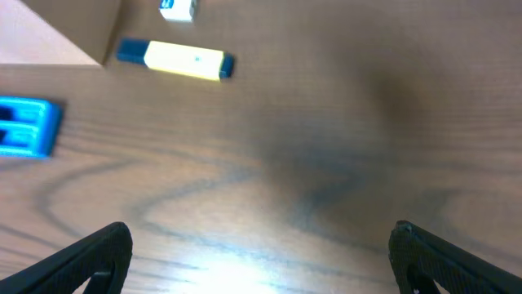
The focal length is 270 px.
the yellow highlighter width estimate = 0.026 m.
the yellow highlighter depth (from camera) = 0.243 m.
